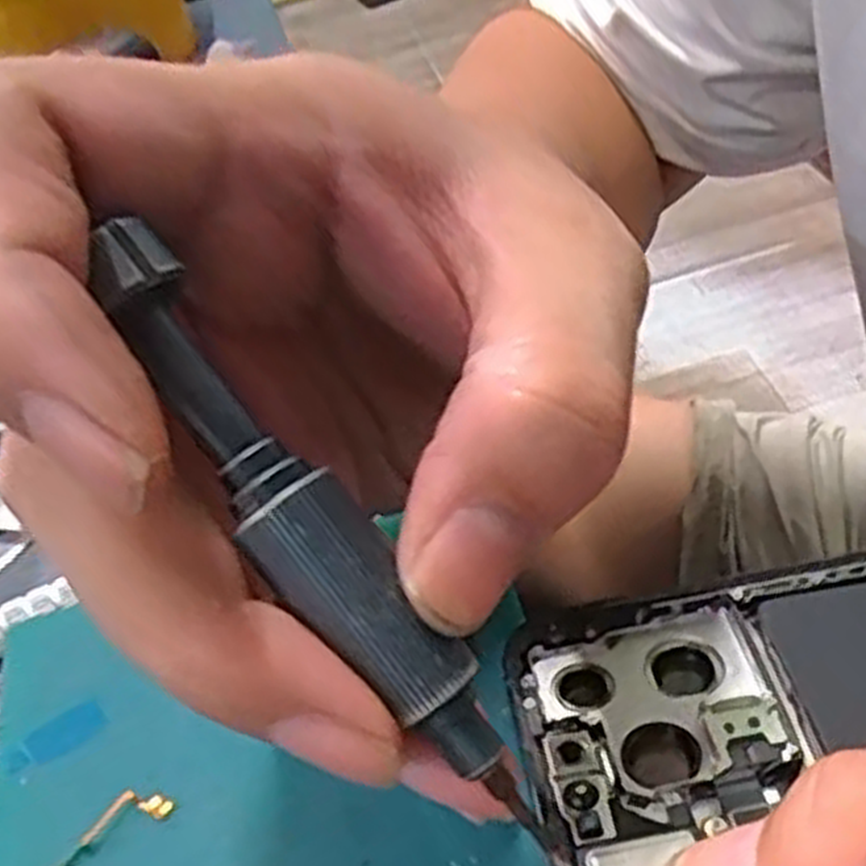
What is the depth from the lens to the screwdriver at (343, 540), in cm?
13.8
